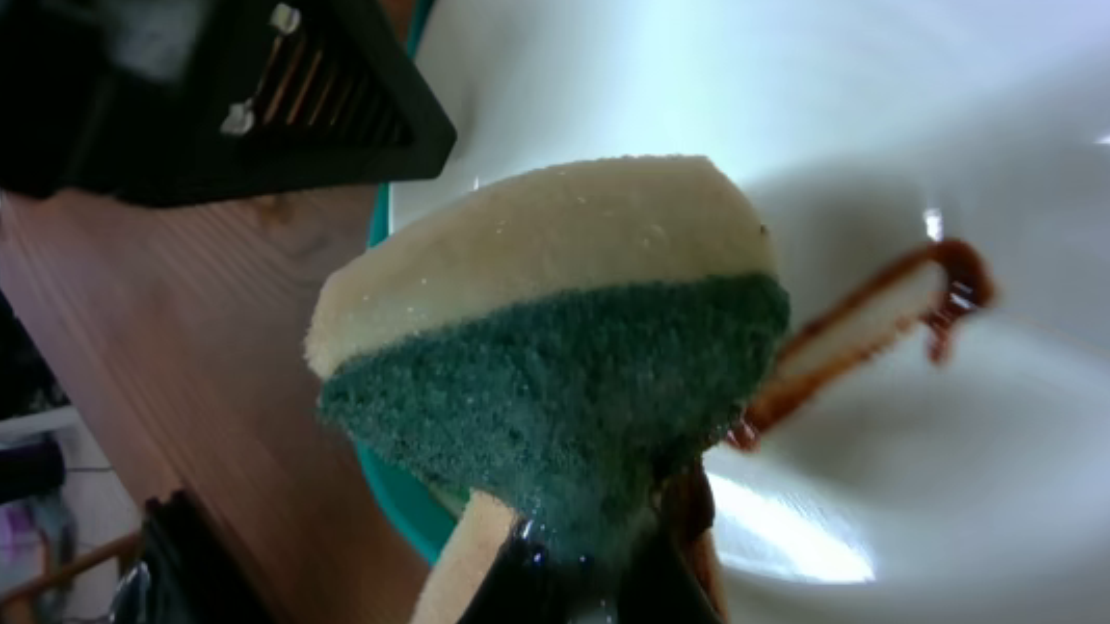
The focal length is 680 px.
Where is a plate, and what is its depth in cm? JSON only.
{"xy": [965, 73], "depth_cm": 12.7}
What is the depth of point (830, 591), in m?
0.149
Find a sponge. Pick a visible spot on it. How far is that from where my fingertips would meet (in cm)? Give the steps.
Where the fingertips would meet: pixel (587, 528), depth ≈ 9.5 cm
Sponge: pixel (545, 335), depth ≈ 7.5 cm
Forward = object depth - fingertip depth = 7.5 - 9.5 = -2.0 cm
Right of the fingertips ≈ -0.5 cm
Down from the fingertips ≈ -2.9 cm
Total distance = sqrt(forward^2 + right^2 + down^2) = sqrt((-2.0)^2 + (-0.5)^2 + (-2.9)^2) = 3.6 cm
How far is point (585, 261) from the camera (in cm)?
7.7
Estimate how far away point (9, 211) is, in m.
0.569
